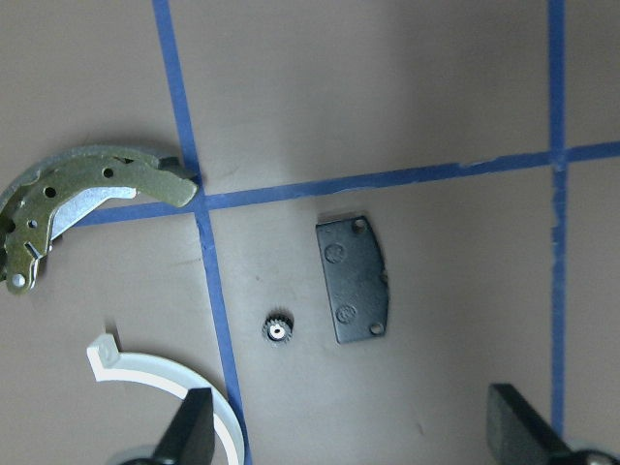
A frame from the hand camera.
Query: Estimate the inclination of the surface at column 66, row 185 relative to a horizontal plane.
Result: About 10 degrees
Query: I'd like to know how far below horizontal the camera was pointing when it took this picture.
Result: About 76 degrees
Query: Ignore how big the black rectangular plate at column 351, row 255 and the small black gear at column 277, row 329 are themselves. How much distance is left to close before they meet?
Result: About 3.4 centimeters
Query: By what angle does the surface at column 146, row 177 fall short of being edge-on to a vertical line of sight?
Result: About 78 degrees
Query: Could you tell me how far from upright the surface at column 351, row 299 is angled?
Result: About 81 degrees
